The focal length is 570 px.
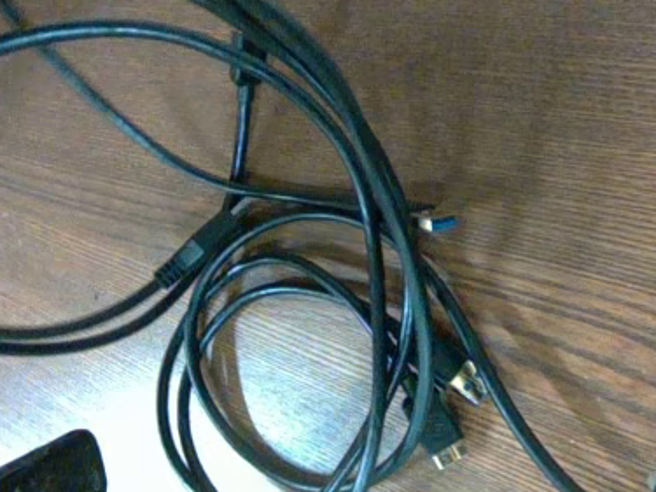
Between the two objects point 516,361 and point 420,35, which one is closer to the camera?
point 516,361

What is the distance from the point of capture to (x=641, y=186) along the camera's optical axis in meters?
0.176

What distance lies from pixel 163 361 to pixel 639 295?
0.711 ft

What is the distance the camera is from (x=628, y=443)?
17.2cm

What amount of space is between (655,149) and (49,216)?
1.091 ft

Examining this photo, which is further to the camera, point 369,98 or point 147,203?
point 147,203

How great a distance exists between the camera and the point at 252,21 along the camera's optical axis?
0.599 ft

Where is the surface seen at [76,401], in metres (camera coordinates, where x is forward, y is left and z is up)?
(0.334, 0.141, -0.088)

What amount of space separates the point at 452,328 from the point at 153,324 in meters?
0.166

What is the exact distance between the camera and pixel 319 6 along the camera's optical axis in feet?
0.845

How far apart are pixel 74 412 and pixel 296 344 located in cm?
16.4

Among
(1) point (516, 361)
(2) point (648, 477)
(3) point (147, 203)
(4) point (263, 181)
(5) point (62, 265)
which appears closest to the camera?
(2) point (648, 477)

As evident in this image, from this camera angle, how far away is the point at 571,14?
193mm

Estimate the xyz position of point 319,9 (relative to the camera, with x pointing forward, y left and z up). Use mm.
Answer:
(258, 3, 106)

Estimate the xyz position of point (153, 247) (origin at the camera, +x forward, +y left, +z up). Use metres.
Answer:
(0.307, 0.090, -0.001)

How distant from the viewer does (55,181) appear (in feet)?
1.187

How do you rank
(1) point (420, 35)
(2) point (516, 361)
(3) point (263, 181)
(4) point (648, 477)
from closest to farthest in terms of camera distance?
(4) point (648, 477) → (2) point (516, 361) → (1) point (420, 35) → (3) point (263, 181)

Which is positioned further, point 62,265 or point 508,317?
point 62,265

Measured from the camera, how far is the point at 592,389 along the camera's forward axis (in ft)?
0.588

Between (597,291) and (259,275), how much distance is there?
14.6 centimetres

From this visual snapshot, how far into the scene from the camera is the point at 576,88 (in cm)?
19.0

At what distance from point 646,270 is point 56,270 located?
319 mm

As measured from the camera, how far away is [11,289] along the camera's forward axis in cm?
38.0
